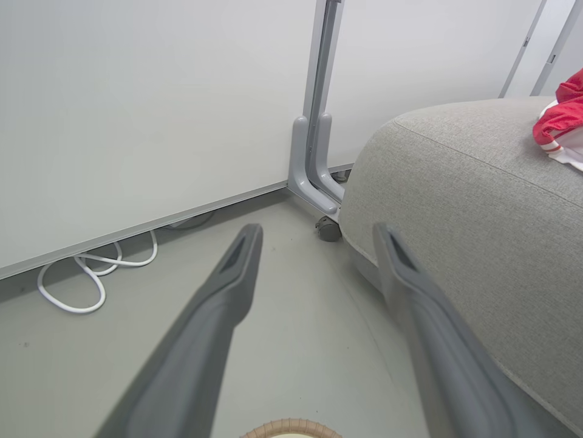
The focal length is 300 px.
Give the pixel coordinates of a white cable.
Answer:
(91, 274)

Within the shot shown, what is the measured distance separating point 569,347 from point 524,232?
127mm

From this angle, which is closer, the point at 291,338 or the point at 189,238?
the point at 291,338

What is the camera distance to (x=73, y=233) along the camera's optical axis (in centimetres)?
51.6

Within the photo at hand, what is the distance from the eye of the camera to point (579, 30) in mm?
926

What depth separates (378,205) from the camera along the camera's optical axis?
44.6cm

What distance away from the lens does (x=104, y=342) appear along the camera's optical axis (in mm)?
483

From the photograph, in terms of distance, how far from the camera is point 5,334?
18.89 inches

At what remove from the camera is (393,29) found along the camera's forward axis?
684 millimetres

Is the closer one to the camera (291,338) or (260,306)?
(291,338)

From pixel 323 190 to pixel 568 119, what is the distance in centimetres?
54.9

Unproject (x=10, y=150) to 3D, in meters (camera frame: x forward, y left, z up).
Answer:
(0.407, 0.363, 0.089)

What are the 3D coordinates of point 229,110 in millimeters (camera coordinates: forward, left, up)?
(561, 113, 202)

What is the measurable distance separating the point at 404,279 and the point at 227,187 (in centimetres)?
61.5

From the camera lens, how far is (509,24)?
3.163 ft

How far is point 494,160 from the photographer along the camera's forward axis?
1.059 feet

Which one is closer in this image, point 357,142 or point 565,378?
point 565,378

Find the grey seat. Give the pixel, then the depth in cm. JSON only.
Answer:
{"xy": [545, 243], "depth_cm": 27.5}

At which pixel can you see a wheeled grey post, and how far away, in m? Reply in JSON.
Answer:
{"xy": [314, 177], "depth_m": 0.797}

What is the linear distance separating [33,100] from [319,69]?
49.2 centimetres
